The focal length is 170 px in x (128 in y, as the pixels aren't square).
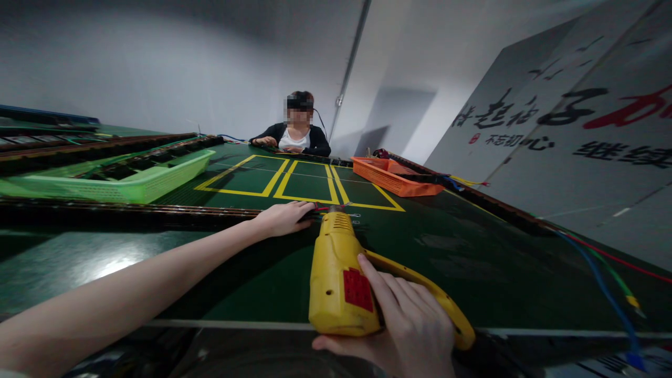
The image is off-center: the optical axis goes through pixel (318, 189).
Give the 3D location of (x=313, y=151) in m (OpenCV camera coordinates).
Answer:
(-0.033, -0.349, 1.161)

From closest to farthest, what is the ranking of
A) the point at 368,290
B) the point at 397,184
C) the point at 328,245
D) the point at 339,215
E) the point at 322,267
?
the point at 368,290 → the point at 322,267 → the point at 328,245 → the point at 339,215 → the point at 397,184

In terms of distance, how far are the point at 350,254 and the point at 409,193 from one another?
525 mm

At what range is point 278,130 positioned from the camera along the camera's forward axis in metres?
1.29

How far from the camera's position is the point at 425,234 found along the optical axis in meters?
0.41

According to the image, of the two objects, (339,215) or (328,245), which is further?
(339,215)

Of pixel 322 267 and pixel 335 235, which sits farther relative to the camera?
pixel 335 235

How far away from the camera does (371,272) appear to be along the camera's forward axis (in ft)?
0.62

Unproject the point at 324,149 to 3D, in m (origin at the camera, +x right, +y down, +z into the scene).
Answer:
(0.051, -0.388, 1.222)

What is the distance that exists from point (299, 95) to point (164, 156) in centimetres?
105.6

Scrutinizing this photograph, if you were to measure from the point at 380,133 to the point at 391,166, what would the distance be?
2193 millimetres

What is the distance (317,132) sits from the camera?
127.6cm

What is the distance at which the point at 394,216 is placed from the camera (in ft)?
1.55

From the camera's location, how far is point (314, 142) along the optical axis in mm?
1302

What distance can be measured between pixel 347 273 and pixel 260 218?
0.568 ft

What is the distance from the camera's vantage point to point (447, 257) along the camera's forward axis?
340 millimetres

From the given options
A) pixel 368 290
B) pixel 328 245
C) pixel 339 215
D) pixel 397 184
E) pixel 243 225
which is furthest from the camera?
pixel 397 184

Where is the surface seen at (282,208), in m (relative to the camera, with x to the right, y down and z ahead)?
(-0.065, 0.048, 0.311)

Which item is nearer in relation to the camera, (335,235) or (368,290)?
(368,290)

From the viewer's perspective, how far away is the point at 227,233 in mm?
235

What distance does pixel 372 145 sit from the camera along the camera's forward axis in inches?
111.49

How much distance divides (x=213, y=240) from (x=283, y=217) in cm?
10.9

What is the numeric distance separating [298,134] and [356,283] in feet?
4.37
